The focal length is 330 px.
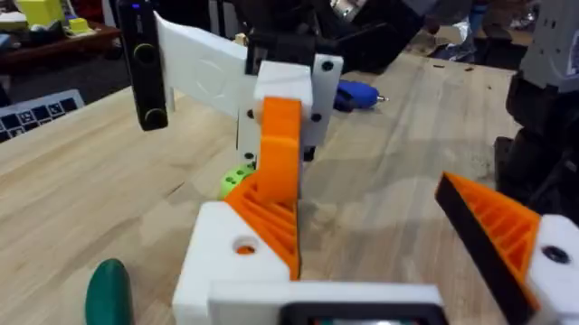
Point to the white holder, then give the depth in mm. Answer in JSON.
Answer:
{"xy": [217, 265], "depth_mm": 124}

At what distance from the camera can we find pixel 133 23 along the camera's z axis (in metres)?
0.269

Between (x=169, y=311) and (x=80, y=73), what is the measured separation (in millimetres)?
3546

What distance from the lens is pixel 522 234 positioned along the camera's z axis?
0.146 meters

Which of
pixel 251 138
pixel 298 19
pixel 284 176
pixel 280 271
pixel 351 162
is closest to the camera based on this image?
pixel 280 271

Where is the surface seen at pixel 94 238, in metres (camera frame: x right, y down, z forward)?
(-0.214, 0.081, 0.367)

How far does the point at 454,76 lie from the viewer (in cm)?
78.5

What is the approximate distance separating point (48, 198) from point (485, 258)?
477 mm

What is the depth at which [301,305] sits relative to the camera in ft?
0.362

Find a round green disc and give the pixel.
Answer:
[237,176]

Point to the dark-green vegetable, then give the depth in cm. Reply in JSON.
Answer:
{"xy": [109, 289], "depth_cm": 28.6}

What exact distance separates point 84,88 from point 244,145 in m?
3.196

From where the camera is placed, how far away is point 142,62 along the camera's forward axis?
0.286 meters

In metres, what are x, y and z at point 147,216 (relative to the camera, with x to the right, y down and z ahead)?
(-0.168, 0.061, 0.397)

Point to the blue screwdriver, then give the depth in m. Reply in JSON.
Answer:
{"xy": [356, 93], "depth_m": 0.612}

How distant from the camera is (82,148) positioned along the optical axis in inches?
20.13

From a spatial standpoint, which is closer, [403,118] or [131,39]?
[131,39]

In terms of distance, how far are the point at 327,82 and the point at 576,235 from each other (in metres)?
0.153

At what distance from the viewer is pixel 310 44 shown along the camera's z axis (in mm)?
216

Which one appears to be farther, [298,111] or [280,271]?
[298,111]

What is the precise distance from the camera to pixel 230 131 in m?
0.561
